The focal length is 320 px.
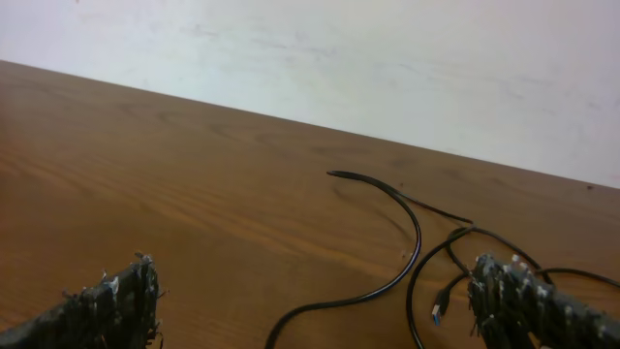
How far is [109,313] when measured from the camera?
0.076 metres

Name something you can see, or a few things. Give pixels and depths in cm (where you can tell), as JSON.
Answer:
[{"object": "white wall", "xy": [387, 58], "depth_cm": 53.0}, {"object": "worktop", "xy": [145, 165], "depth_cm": 43.4}, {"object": "black cable", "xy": [418, 236]}]

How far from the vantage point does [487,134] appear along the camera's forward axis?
1.781ft

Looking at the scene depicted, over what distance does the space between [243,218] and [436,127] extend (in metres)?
0.386

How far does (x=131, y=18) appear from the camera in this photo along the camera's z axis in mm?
624

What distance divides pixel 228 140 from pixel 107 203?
21.3 cm

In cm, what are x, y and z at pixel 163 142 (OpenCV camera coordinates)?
(-22.8, -4.9, 49.5)

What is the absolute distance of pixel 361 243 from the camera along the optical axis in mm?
352

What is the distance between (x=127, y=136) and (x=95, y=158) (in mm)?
76

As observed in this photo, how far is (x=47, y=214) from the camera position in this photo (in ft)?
1.095

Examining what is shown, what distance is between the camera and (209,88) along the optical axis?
0.646 m

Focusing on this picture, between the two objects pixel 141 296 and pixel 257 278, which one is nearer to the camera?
pixel 141 296

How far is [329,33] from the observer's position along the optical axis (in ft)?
1.762

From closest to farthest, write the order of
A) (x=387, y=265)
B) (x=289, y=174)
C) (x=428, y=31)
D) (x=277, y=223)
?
(x=387, y=265), (x=277, y=223), (x=289, y=174), (x=428, y=31)

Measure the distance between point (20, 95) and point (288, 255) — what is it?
2.042ft

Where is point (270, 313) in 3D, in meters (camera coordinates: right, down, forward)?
(-0.031, 0.119, 0.266)

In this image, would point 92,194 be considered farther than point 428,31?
No

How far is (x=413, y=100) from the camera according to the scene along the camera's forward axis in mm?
550
